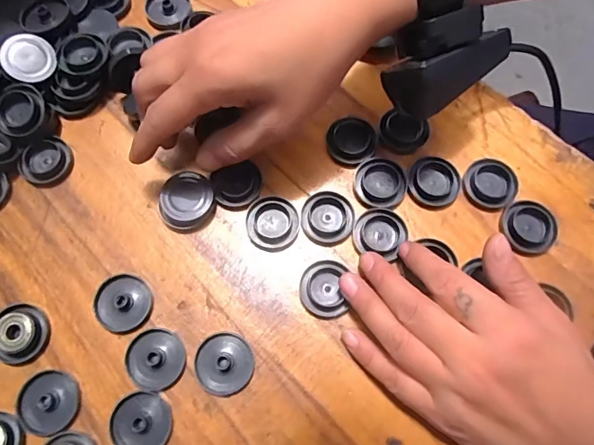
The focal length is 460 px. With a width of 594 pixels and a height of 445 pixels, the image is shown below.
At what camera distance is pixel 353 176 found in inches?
11.65

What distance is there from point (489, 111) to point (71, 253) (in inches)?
11.34

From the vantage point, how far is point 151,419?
0.248 meters

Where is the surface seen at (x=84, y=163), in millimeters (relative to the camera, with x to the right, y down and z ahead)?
(-140, -39, 297)

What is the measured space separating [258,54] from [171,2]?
163 mm

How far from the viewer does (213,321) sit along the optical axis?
0.267 metres

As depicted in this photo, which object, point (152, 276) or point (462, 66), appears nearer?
point (462, 66)

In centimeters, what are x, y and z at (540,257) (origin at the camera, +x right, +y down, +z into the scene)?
(14.8, 2.1, 28.2)

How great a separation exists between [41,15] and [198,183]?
0.159 metres

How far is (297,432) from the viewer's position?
0.821 feet

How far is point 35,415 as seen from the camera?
24.7 cm

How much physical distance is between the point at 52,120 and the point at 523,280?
303 mm

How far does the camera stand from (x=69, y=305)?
10.59 inches

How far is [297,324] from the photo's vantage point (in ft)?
0.880

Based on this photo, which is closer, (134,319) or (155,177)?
(134,319)

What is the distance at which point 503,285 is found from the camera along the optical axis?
0.787 ft

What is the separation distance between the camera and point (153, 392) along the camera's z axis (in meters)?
0.254

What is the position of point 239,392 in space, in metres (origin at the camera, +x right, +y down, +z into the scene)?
(-0.032, 0.095, 0.256)

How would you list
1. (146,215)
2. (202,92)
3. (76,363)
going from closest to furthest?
1. (202,92)
2. (76,363)
3. (146,215)

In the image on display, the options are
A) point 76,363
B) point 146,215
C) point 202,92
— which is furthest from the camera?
point 146,215

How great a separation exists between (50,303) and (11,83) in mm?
143

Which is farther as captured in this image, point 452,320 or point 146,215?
point 146,215

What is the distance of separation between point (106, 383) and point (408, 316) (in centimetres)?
17.0
